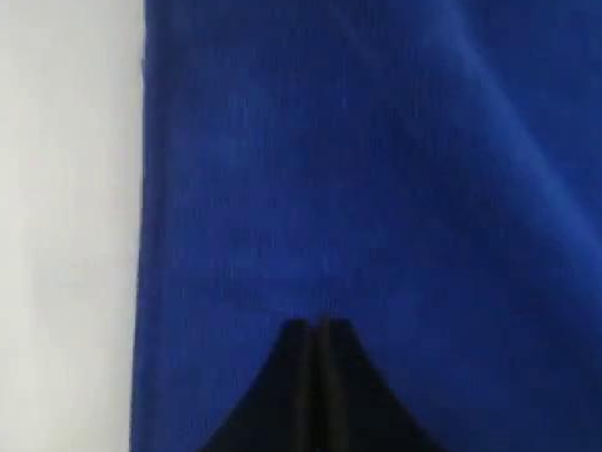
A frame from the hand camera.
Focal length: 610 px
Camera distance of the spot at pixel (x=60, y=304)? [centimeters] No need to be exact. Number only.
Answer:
14
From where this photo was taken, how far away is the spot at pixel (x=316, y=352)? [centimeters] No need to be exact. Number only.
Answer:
10
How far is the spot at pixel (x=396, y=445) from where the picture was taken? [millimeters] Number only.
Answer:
76
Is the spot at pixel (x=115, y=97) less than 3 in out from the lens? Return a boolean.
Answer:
False
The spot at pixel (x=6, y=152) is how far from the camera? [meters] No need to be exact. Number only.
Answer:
0.14
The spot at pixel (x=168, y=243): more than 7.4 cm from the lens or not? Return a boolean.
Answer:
True
